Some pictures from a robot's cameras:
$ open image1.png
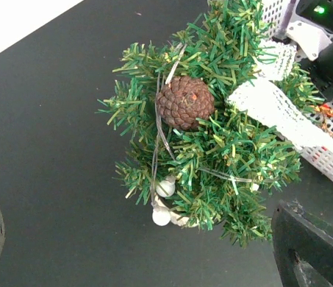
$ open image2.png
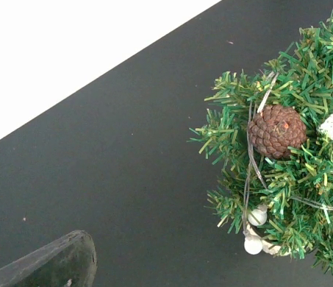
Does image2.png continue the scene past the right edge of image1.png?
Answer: no
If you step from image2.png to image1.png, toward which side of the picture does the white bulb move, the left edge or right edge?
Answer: left edge
